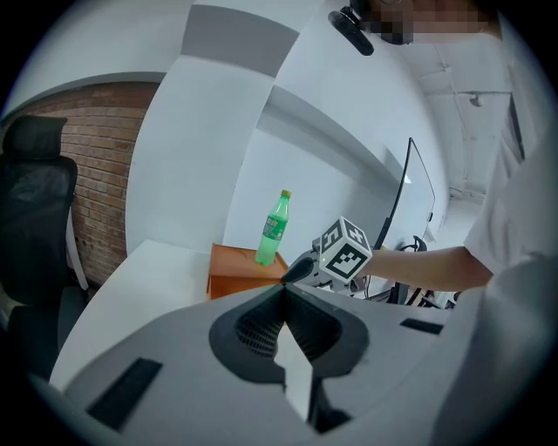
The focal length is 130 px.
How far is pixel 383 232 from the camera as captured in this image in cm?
67.0

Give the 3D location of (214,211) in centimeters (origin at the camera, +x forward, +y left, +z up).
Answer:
(43.7, 23.8, 3.4)

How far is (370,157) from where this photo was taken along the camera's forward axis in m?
0.69

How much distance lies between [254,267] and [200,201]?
0.29m

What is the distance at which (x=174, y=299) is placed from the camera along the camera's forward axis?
0.23 m

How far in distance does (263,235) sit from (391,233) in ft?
2.71

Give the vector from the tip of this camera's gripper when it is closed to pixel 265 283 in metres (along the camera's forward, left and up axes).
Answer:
(0.254, 0.053, -0.132)

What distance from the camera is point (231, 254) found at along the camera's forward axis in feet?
1.28

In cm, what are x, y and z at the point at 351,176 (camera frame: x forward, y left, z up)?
(82.1, -49.0, 30.8)

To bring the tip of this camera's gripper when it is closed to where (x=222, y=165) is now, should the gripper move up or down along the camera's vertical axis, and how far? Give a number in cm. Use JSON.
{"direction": "up", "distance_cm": 23.9}

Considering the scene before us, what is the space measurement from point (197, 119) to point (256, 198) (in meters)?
0.42

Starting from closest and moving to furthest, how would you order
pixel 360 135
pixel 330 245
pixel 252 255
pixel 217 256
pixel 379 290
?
pixel 330 245 → pixel 217 256 → pixel 252 255 → pixel 360 135 → pixel 379 290

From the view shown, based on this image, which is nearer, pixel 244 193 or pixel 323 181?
pixel 244 193

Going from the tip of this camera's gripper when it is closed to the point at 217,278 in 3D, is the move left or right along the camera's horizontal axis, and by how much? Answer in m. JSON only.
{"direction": "left", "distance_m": 0.165}

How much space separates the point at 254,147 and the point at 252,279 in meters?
0.57

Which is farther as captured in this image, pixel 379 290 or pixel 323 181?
pixel 379 290

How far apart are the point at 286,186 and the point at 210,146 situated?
1.374ft

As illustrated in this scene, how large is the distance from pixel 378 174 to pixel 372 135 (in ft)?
1.25

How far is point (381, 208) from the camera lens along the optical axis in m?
1.04

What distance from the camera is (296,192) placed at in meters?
0.72

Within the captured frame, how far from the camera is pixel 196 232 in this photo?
434 mm

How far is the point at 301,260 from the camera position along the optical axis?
0.29 metres

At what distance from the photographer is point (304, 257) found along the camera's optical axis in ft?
0.97

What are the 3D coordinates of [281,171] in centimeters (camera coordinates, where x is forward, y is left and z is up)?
(65.6, -0.1, 25.8)

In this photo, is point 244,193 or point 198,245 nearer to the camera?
point 198,245

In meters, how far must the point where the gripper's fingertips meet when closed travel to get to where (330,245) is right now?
0.12

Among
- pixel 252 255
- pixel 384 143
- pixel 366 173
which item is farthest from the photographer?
pixel 366 173
